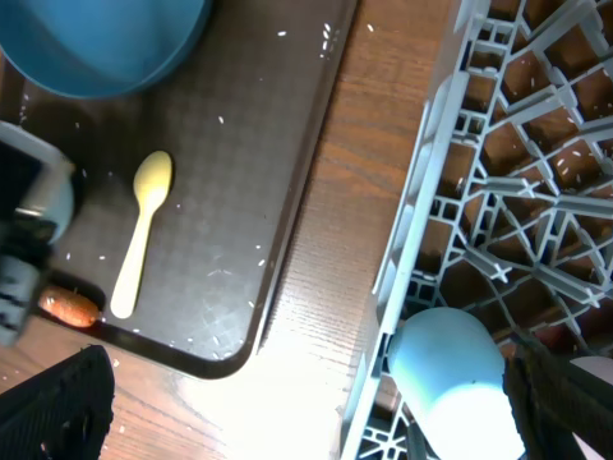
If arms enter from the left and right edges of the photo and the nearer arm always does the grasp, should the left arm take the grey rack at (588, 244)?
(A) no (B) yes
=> A
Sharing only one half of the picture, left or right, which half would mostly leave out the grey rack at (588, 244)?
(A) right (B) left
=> B
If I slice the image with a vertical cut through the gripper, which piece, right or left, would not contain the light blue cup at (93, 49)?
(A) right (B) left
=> A
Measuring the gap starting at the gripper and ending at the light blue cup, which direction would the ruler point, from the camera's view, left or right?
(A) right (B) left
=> B
